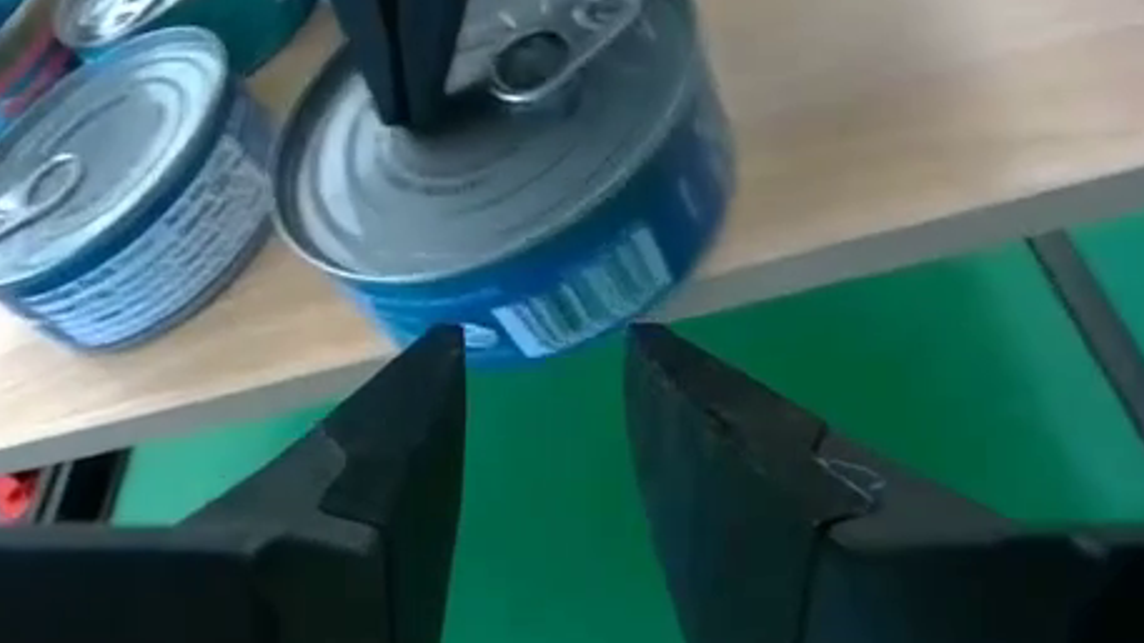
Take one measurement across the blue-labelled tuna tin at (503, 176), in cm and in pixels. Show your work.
True size ≈ 7.3 cm
Endpoints: (342, 282), (700, 47)
Size in the image = √((700 - 342)² + (282 - 47)²) = 428 px
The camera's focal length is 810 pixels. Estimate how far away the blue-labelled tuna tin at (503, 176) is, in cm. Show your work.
Depth = focal length · true size / size in the image = 810 · 7.3 / 428 = 13.8 cm
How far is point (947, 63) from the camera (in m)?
0.15
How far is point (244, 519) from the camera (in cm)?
5.7
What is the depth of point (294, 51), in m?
0.26
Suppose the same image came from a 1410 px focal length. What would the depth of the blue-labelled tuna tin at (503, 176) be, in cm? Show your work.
Depth = focal length · true size / size in the image = 1410 · 7.3 / 428 = 24.0 cm
